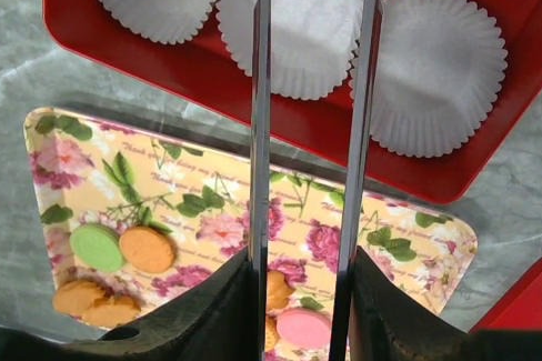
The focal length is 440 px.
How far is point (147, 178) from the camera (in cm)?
29.6
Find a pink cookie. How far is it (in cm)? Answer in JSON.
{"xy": [303, 328], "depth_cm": 34.9}
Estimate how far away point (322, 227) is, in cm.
29.6
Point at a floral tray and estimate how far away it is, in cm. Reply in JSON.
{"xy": [116, 176], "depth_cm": 30.0}
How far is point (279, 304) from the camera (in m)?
0.333
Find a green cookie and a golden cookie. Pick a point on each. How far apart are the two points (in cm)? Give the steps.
Green cookie: pixel (93, 242), depth ≈ 33.0 cm
Golden cookie: pixel (148, 250), depth ≈ 32.4 cm
Gap across the image ≈ 4.5 cm
Depth gap = 33.0 - 32.4 = 0.6 cm
Distance = √(gap across the image² + depth gap²) = √(4.5² + 0.6²) = 4.5 cm
